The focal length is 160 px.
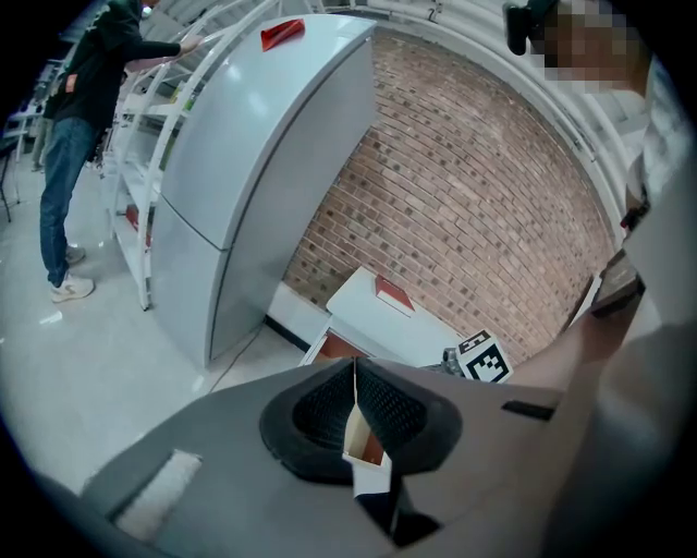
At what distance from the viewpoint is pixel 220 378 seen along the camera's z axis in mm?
616

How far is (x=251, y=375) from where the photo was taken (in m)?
0.74

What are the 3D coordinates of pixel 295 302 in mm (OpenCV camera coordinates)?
(-374, 174, 1060)

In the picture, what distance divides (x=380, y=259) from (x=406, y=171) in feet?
1.73

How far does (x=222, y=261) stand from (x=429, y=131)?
1.20 metres

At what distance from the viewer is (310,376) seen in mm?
72

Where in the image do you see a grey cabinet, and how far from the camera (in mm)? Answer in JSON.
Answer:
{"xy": [249, 185], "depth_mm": 361}

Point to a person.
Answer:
(75,142)

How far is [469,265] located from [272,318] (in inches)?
52.71

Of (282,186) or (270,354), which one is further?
(270,354)

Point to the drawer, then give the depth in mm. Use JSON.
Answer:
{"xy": [338, 347], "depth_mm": 512}

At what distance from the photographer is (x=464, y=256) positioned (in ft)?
2.79

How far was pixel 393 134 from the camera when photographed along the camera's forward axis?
2.492ft

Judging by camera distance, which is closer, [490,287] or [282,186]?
[282,186]

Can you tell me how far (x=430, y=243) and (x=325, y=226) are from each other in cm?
62.1

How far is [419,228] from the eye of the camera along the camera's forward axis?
0.86 m

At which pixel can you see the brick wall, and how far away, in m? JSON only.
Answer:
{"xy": [468, 207], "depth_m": 0.784}

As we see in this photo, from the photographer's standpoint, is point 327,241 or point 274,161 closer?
point 274,161

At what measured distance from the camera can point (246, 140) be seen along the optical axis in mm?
307

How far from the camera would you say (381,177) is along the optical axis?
83.2cm

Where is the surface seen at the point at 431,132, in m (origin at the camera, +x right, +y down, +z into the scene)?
(0.467, -0.841, 0.717)
